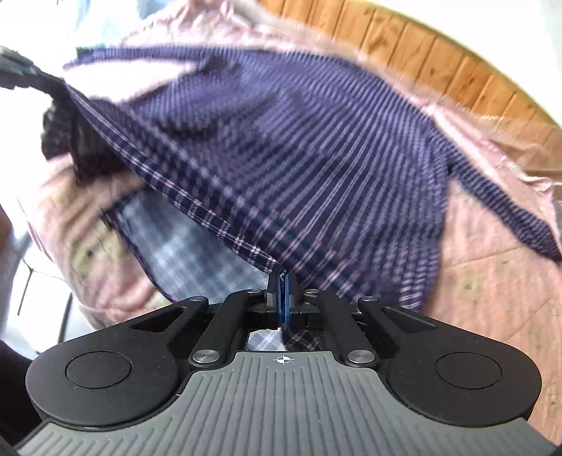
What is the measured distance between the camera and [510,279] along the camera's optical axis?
0.30 m

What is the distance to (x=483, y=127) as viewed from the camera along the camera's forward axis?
55.0cm

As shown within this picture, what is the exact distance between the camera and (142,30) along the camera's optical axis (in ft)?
1.92

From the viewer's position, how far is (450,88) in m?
0.54

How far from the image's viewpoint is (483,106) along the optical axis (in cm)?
51.6

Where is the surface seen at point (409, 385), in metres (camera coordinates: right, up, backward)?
(0.027, -0.034, -0.047)

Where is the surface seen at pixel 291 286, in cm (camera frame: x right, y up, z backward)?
(0.2, -2.3, -11.5)

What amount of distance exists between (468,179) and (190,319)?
52.7cm

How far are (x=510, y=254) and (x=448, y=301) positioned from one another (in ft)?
0.81

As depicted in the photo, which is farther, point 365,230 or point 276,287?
point 365,230

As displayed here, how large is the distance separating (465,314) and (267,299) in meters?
0.26

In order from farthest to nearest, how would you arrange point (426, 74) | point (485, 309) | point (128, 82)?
point (426, 74) → point (128, 82) → point (485, 309)

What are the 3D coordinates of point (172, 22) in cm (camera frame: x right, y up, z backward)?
(-38.8, 71.2, -60.2)

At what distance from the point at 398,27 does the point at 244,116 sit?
0.56 m

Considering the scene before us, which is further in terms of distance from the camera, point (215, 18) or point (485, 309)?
point (215, 18)

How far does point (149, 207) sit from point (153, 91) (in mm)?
301

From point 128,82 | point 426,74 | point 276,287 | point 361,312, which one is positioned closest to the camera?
point 361,312

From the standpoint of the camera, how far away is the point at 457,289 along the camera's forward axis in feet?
0.85

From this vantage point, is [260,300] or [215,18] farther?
[215,18]

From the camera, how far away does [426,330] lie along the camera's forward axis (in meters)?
0.07

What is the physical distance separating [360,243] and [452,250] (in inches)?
5.98

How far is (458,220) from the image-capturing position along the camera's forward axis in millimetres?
353

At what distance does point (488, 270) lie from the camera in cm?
29.7
